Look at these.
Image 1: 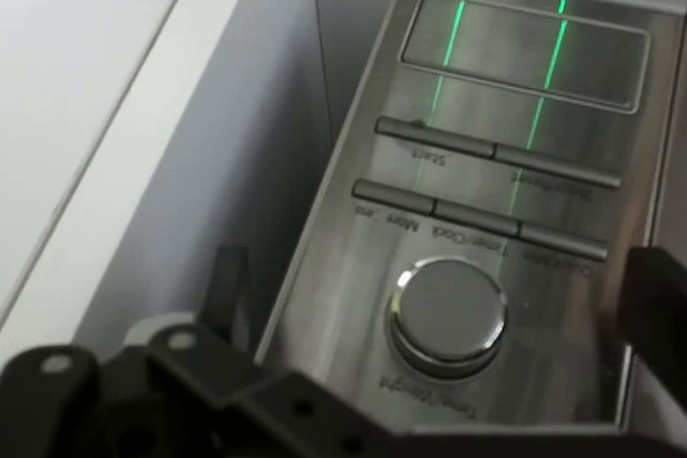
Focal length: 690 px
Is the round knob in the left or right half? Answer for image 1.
Right
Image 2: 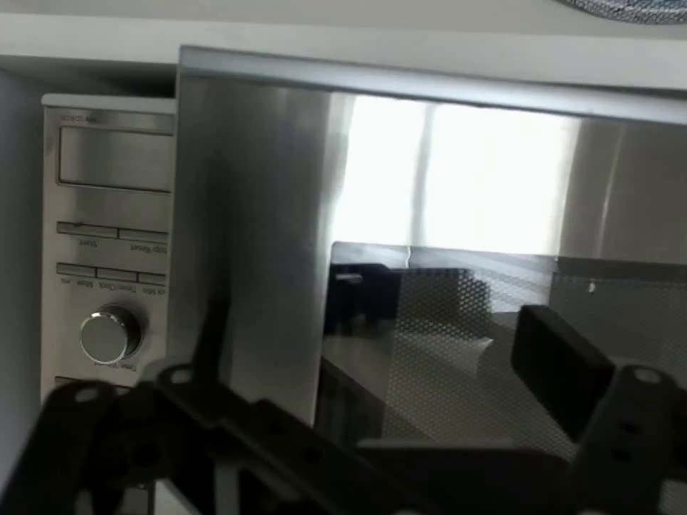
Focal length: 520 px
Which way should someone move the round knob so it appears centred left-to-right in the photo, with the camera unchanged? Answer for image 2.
Right
